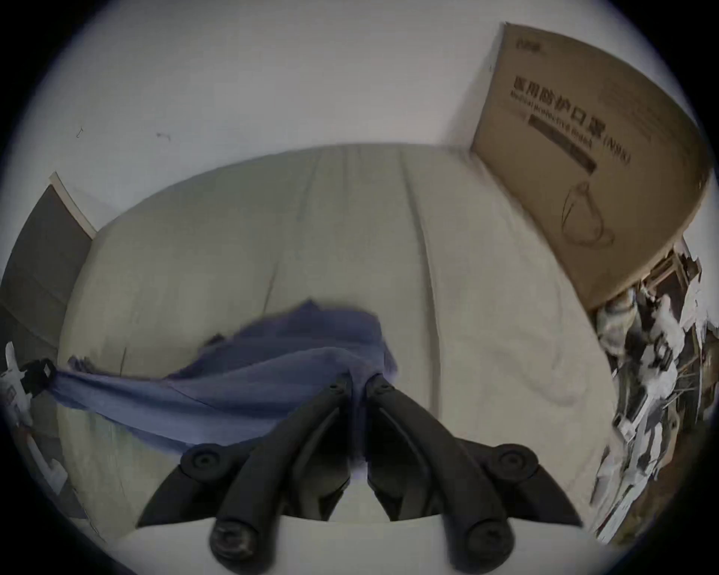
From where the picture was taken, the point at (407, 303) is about 10 inches away.
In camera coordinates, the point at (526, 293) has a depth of 11 inches.
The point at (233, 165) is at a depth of 17 inches.
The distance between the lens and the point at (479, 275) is 11 inches.
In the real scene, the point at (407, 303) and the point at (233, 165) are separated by 21 inches, point to point.
